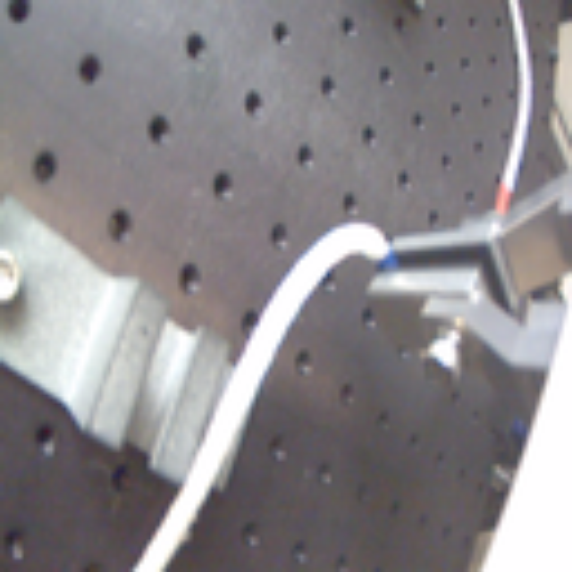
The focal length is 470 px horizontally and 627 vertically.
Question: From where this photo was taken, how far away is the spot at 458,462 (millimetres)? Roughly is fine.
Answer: about 226 millimetres

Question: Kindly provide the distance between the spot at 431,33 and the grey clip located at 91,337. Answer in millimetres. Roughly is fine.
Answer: about 187 millimetres

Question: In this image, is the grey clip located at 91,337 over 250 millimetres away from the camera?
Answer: no

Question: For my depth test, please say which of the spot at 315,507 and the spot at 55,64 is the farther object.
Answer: the spot at 315,507

